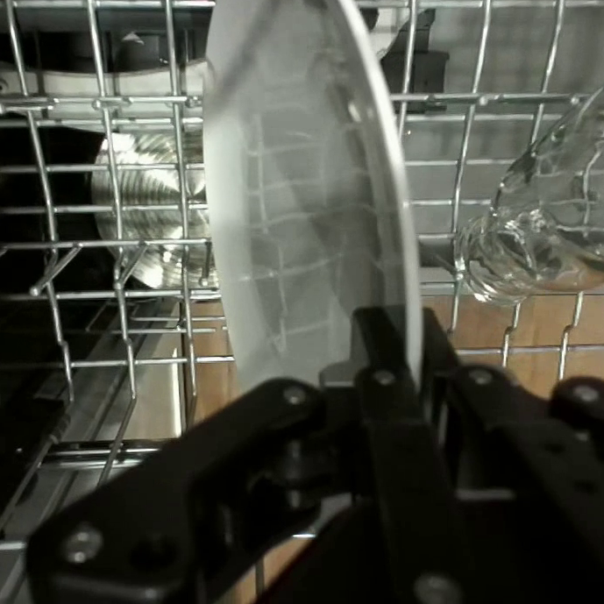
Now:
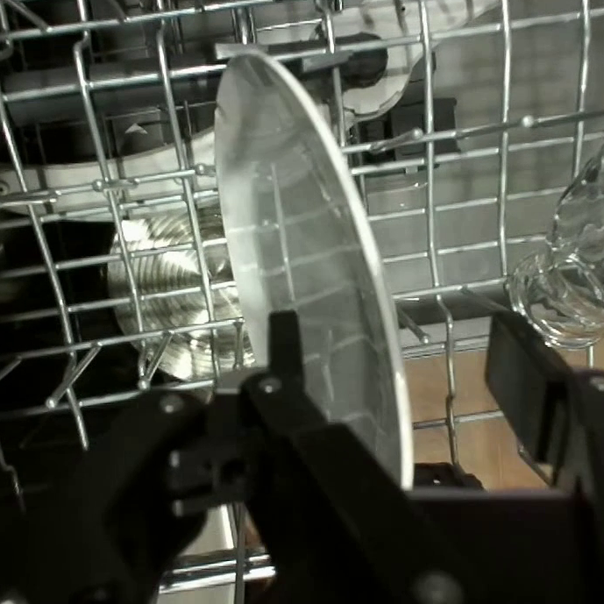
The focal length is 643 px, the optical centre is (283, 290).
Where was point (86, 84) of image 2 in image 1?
[93, 2]
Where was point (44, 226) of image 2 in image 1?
[38, 129]
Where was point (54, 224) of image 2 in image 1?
[47, 128]
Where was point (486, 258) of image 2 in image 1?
[440, 213]
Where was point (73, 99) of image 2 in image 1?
[79, 14]
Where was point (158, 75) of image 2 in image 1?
[161, 3]
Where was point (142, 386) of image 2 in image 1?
[117, 288]
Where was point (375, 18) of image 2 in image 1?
out of view
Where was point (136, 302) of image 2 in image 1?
[117, 211]
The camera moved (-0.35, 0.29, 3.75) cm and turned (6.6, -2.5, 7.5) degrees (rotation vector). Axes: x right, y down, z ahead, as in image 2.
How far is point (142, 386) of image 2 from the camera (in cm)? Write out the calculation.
In image 1: (117, 288)
Lens distortion: small
Without the rotation = (117, 288) rotated by (-6.6, 2.5, -7.5) degrees = (151, 382)
Parallax in x = 151 - 142 = 9 px, too small to triangulate
Depth by eye ≈ 34.5 cm
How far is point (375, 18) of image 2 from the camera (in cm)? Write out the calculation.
In image 1: out of view, so can't triangulate
Depth by eye ≈ 35.7 cm
